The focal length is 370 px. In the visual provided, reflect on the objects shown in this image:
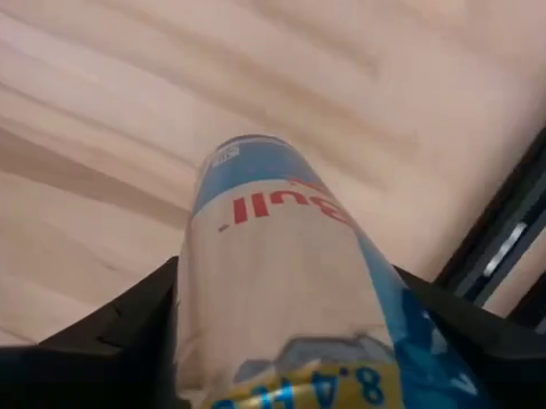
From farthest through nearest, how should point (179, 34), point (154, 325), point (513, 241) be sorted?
point (513, 241) → point (179, 34) → point (154, 325)

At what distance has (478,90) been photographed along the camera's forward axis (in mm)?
198

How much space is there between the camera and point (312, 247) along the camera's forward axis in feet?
0.241

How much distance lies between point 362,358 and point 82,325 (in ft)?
0.155

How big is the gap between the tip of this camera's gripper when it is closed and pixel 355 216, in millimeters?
119

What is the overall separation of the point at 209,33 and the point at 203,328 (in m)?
0.167

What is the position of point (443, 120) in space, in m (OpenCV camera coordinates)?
(0.090, -0.044, 0.203)

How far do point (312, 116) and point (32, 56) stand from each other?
15.4 cm

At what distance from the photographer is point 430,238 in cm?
22.4

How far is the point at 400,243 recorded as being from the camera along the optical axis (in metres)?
0.225

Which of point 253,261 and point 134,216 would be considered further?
point 134,216

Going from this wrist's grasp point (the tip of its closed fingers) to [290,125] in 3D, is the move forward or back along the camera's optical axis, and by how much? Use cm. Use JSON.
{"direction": "forward", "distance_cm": 9.3}

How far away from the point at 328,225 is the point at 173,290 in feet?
0.121

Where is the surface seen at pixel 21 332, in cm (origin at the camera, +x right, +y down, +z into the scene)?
(-17.7, 9.0, 24.3)

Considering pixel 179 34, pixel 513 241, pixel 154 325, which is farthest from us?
pixel 513 241

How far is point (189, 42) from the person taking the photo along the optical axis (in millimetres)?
188

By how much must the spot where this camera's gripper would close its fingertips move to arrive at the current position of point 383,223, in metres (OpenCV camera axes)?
(0.062, -0.008, 0.111)

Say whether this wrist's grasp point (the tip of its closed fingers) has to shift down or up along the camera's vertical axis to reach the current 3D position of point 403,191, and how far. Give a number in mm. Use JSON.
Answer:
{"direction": "up", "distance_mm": 26}

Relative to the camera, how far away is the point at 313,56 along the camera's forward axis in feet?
0.628

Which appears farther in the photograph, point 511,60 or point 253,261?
point 511,60

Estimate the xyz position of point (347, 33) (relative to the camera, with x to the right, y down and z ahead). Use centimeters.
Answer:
(3.7, -8.6, 18.8)

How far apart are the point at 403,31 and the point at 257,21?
0.073 m

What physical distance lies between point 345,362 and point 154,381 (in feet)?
0.127

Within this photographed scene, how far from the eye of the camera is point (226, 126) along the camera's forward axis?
0.202 meters

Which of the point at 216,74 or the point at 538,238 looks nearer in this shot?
the point at 216,74

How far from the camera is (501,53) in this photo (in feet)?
0.633

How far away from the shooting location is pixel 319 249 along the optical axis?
73 mm
